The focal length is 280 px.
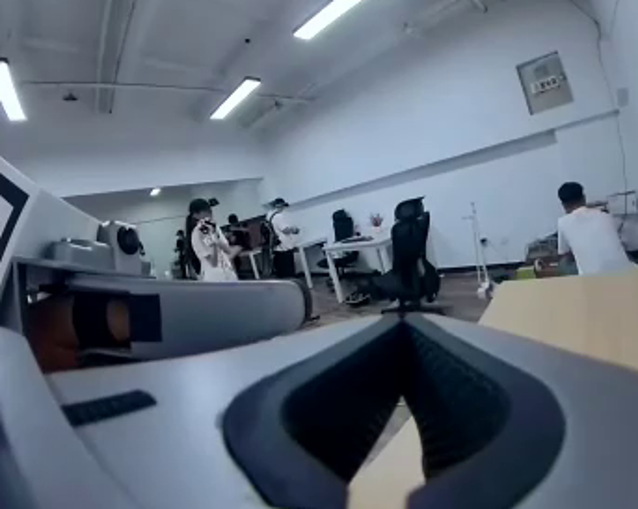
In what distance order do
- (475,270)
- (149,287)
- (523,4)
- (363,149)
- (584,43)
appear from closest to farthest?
1. (149,287)
2. (584,43)
3. (523,4)
4. (475,270)
5. (363,149)

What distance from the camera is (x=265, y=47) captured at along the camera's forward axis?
3028mm

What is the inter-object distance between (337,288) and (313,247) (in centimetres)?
154.2

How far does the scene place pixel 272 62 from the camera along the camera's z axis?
3326 mm

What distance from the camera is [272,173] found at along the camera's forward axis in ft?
18.711

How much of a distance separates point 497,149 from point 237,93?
3211 mm

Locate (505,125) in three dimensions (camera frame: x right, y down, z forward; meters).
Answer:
(1.887, -1.292, 2.235)

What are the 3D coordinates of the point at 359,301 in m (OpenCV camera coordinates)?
(0.475, 0.577, 3.430)

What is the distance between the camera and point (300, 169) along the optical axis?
497.7cm

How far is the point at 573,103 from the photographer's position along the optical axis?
5.335 feet

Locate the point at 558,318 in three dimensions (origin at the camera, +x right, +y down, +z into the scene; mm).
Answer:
(624, 216, 595)

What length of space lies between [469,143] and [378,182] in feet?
4.902

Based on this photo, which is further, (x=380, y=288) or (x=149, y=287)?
(x=380, y=288)

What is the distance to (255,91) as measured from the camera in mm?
4041

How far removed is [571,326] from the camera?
0.537 metres

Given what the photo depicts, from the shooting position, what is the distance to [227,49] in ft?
10.019

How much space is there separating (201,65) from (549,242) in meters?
4.795

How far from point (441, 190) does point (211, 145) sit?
414.1 cm

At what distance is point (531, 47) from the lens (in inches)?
67.49

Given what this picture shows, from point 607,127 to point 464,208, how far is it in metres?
1.834

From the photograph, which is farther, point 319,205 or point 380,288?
point 319,205

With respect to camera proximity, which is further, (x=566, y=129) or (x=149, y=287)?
(x=566, y=129)

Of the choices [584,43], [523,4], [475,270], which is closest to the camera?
[584,43]
